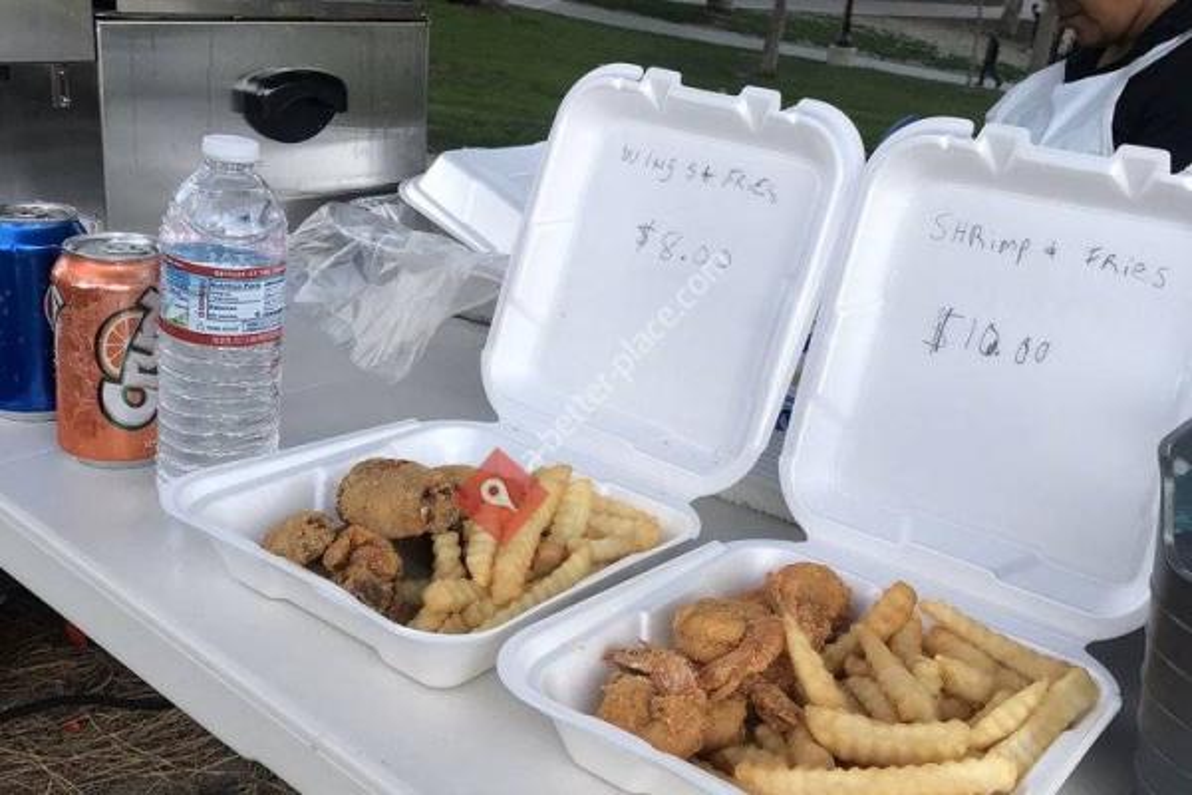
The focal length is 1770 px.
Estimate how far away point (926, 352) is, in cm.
90.8
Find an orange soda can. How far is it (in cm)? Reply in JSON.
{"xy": [106, 346], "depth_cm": 89.8}
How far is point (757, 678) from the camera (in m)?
0.776
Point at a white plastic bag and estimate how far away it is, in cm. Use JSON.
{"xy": [384, 281], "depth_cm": 121.5}
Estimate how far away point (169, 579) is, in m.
0.836
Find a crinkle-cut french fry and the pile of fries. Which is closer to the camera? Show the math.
Crinkle-cut french fry: pixel (887, 738), depth: about 72.3 cm
Pile of fries: pixel (531, 555), depth: about 83.8 cm
Depths: 72.3 < 83.8
Closer to the camera: crinkle-cut french fry
